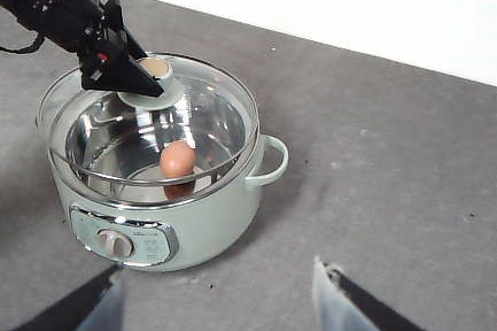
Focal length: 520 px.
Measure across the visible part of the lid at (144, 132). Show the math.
True size ≈ 23.3 cm
Opposite edges: (51, 152), (256, 110)
Apparent size = √((256 - 51)² + (152 - 110)²) = 209 px
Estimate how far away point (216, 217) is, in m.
0.546
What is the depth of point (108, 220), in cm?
52.1
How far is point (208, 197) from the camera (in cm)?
52.0
